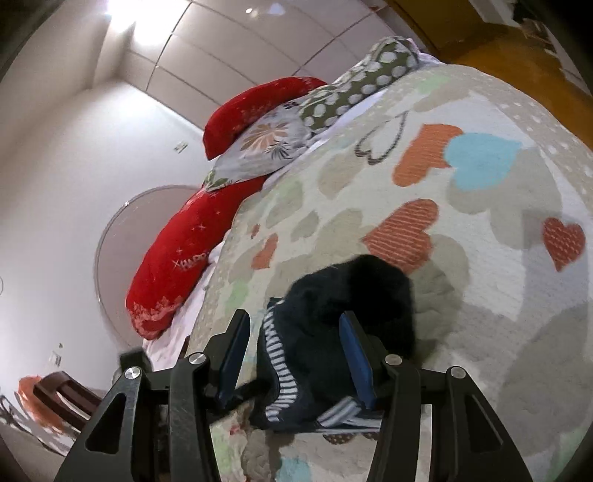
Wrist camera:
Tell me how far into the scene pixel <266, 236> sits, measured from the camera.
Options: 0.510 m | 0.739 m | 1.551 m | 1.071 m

0.510 m

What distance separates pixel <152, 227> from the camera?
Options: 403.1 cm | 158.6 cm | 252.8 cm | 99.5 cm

158.6 cm

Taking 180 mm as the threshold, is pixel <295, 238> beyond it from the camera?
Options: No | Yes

Yes

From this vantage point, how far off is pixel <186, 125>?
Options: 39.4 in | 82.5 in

82.5 in

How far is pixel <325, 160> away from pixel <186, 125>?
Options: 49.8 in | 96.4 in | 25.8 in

96.4 in

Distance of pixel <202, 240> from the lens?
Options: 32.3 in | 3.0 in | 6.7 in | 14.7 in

32.3 in

